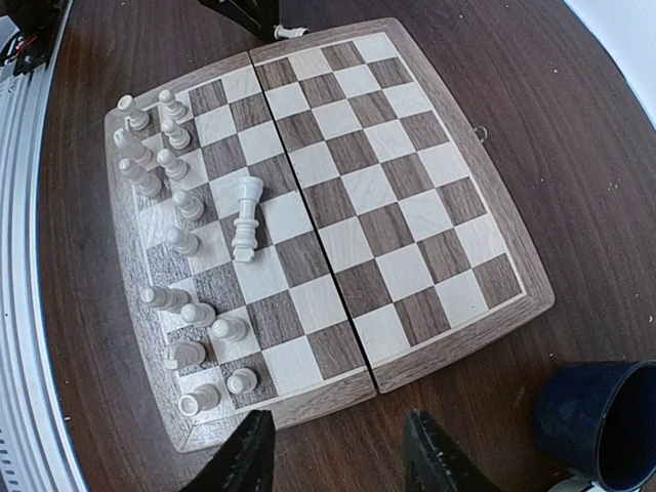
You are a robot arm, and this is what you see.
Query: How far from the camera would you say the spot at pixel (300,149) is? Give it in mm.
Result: 240 millimeters
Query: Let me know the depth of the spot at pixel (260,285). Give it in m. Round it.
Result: 0.22 meters
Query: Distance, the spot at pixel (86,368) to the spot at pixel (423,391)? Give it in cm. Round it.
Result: 26 centimeters
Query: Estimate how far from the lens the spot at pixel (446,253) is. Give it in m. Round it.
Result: 0.22 meters
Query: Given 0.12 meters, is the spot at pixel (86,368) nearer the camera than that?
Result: nope
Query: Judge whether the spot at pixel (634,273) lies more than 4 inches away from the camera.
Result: yep
